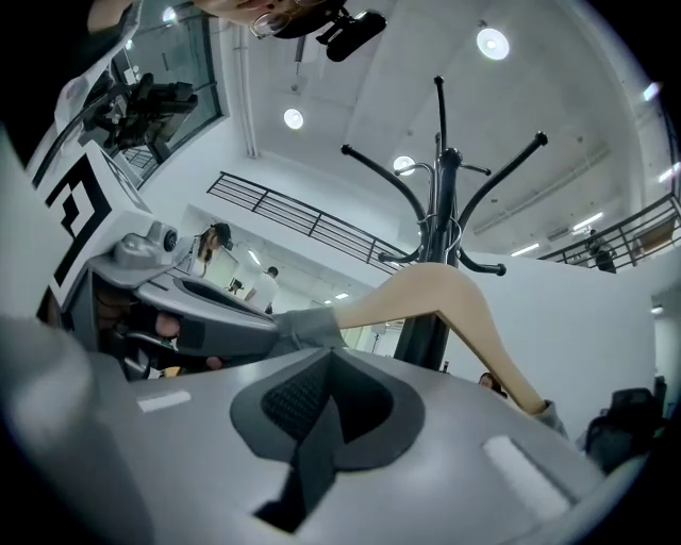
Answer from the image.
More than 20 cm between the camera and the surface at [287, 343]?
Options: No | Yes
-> No
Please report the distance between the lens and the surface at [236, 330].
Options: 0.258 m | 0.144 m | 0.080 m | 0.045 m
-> 0.080 m
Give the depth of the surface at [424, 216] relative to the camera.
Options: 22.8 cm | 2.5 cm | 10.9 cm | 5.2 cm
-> 22.8 cm
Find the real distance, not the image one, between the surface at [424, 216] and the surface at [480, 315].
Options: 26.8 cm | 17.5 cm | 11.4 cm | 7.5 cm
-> 17.5 cm
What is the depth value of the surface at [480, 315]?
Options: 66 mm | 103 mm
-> 103 mm
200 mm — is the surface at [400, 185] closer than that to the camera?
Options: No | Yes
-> No
